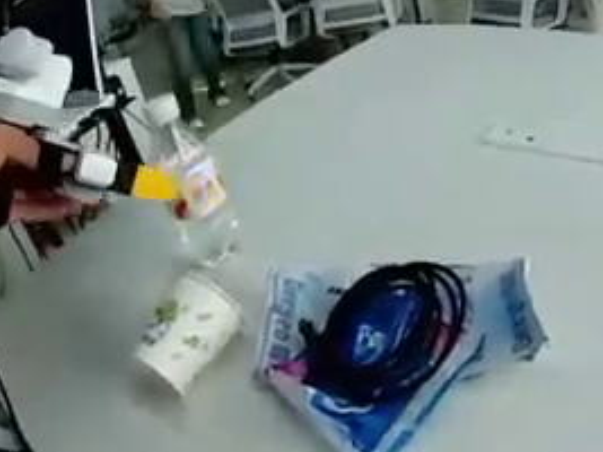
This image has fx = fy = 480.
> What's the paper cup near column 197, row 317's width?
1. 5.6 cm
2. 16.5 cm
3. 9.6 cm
1
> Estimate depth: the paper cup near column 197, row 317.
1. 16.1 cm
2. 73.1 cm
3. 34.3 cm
3
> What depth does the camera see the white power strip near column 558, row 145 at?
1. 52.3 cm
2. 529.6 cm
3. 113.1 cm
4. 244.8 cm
1
